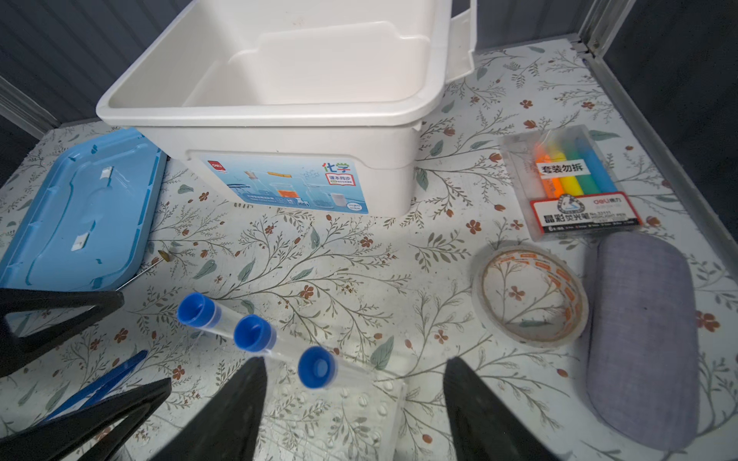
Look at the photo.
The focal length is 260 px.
Input: If the photo were cut vertically halfway between the light-blue label at <287, 185> and the tape at <567, 295>, would the tape at <567, 295> be on the right or left piece?
Output: right
Input: Keeping the light-blue label at <287, 185> visible while masking the tape at <567, 295>, from which side of the image should a card slide in: right or left?
Output: right
